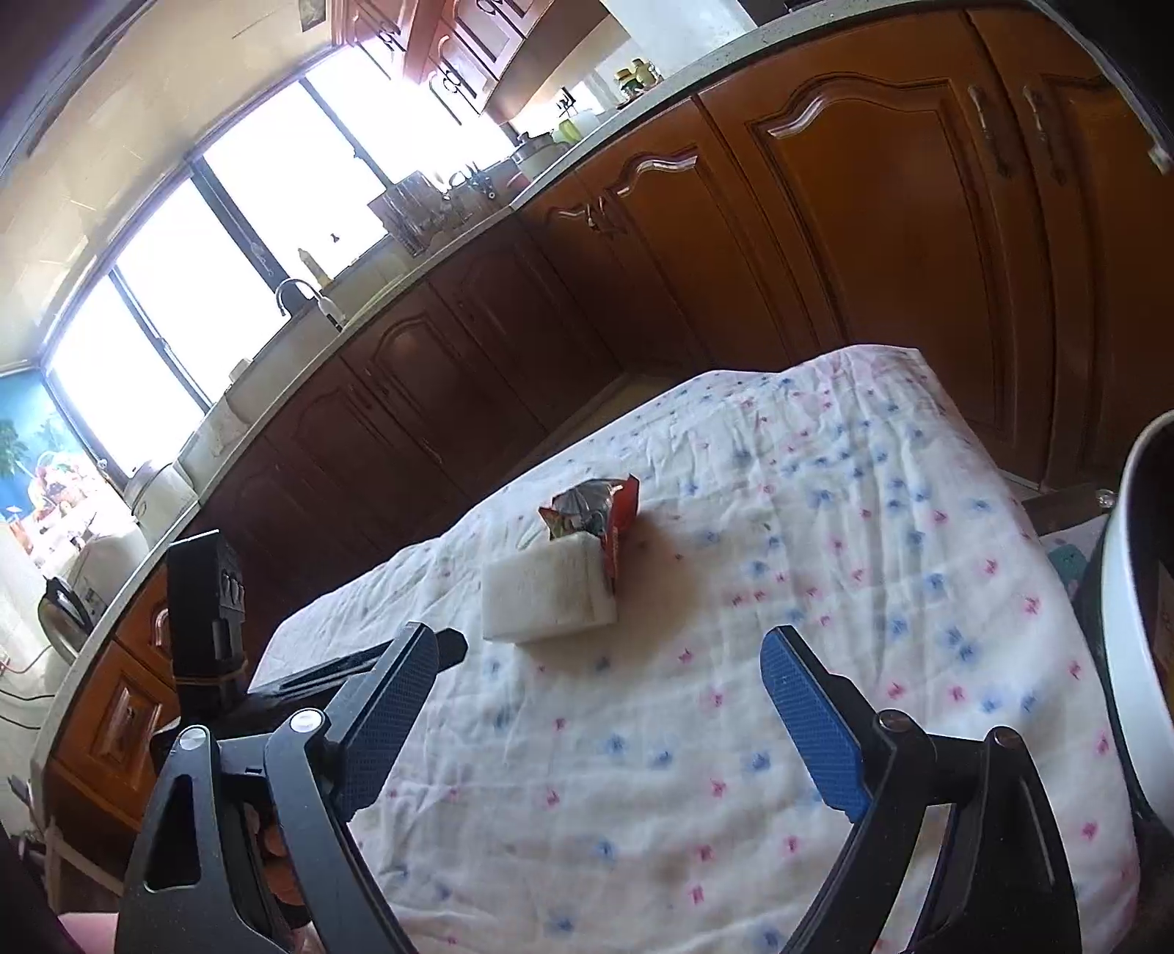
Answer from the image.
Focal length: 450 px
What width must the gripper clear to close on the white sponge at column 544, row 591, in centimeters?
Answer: Maybe 5.3 centimeters.
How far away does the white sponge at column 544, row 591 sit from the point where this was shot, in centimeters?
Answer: Maybe 24.3 centimeters.
